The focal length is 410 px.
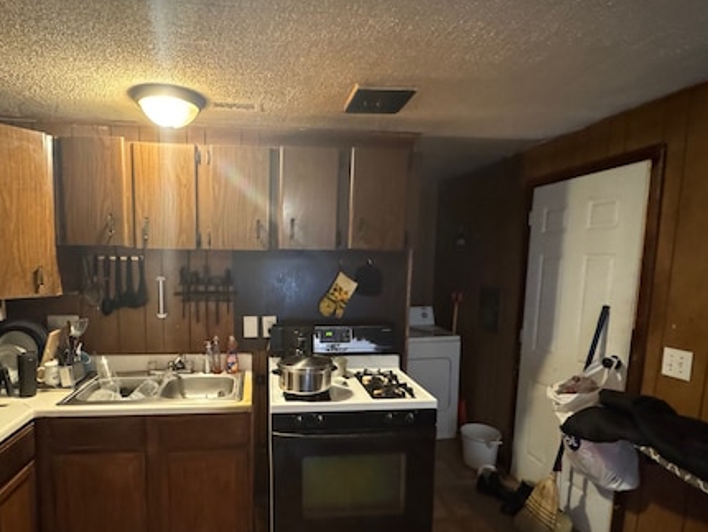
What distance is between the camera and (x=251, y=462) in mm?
1842

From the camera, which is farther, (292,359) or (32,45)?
(292,359)

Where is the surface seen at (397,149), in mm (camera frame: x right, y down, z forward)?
(218, -640, 2450)

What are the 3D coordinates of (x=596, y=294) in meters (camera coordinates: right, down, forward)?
(1.29, 0.18, 2.43)

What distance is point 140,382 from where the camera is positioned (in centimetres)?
210

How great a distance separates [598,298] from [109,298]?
2.74 metres

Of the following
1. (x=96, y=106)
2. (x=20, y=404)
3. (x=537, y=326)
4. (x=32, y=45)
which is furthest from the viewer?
(x=537, y=326)

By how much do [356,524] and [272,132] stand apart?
2.13 metres

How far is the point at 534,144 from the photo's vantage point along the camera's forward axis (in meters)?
2.98

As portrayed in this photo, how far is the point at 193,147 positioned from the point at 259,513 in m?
2.14

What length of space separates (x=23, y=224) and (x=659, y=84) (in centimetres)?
288

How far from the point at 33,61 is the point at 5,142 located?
1.48 feet

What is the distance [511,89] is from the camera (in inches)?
78.2

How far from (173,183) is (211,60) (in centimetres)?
79

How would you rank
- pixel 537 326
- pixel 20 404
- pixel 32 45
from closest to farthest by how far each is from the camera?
pixel 32 45 → pixel 20 404 → pixel 537 326

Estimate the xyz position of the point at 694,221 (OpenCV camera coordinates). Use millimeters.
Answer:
(1411, -165, 1980)

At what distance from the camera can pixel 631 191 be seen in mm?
2291

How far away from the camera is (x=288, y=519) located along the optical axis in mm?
1741

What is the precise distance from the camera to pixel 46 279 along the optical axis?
1855 mm

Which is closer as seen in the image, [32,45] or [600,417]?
[32,45]

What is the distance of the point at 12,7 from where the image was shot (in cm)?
117

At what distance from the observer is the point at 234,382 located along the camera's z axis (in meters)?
2.18

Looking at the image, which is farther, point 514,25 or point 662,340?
point 662,340
